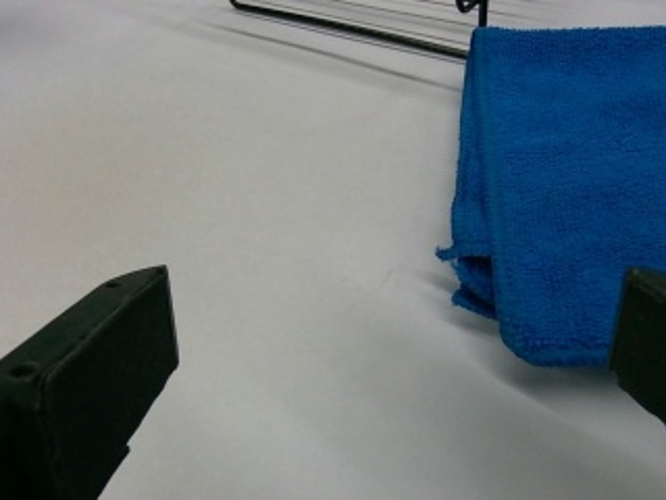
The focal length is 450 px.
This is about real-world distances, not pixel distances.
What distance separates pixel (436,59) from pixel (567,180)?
Roughly 11.9 centimeters in a straight line.
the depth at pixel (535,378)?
13.5 centimeters or so.
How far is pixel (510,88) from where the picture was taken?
Roughly 19.7 centimeters from the viewpoint.
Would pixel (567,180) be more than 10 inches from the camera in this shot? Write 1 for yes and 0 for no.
0
